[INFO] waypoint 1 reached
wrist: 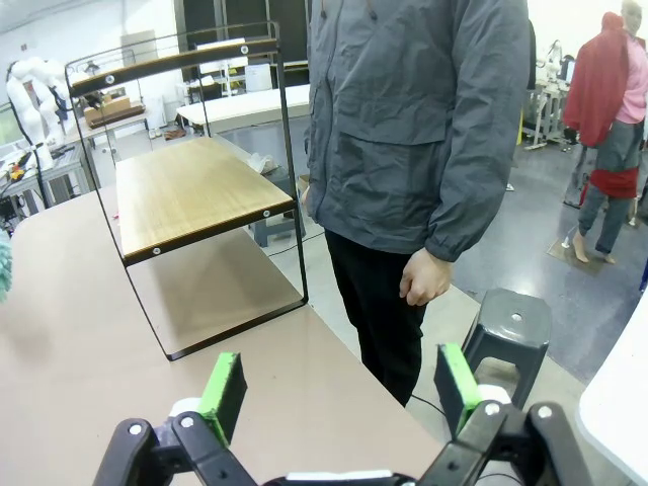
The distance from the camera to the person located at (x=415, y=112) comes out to 50.4 cm.
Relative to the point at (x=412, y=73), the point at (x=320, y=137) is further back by 19.3 cm.
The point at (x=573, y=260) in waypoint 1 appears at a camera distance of 187.6 cm.
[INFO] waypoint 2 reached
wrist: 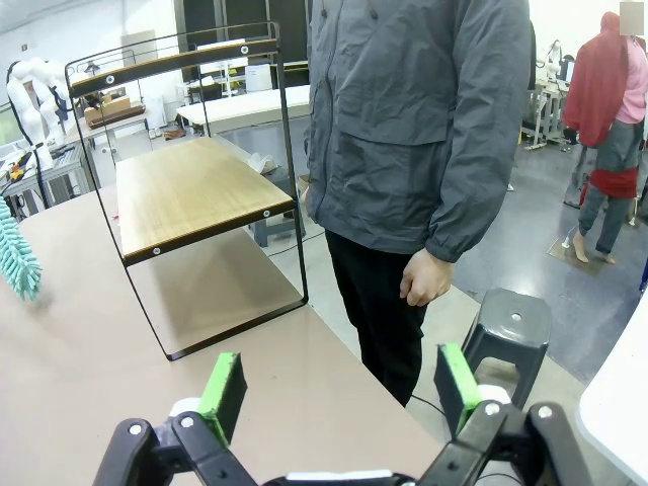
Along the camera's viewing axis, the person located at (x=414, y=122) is 51.1 cm out.
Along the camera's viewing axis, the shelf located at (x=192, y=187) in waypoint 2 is 47.5 cm out.
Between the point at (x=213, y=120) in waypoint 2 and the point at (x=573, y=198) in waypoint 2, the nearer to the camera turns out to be the point at (x=213, y=120) in waypoint 2.
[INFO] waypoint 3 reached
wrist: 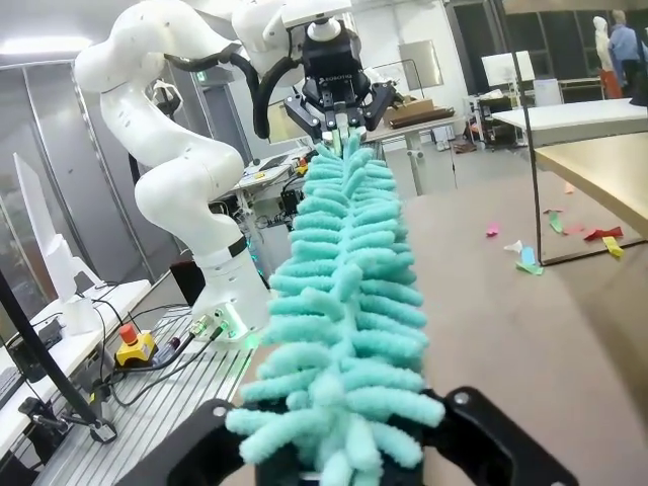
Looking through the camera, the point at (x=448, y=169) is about 402.5 cm away.
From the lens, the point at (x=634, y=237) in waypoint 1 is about 201.3 cm away.
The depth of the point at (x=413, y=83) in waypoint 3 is 529.1 cm.
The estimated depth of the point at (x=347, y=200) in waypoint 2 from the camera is 65.2 cm.
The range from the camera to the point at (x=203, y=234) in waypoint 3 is 66.9 cm.
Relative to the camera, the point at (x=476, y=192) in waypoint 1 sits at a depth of 46.5 cm.
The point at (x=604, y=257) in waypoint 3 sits 39.9 cm from the camera.
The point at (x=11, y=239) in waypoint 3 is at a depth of 196.0 cm.
